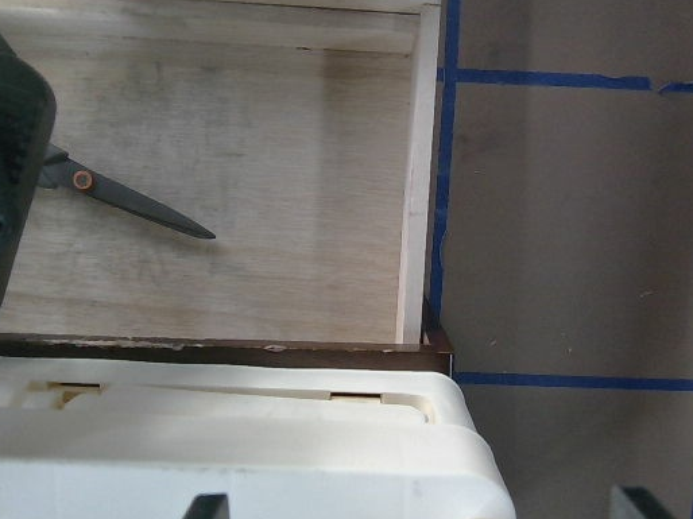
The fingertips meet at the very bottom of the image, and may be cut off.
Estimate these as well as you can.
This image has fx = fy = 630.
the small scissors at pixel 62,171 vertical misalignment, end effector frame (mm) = up 96
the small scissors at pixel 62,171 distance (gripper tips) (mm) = 294
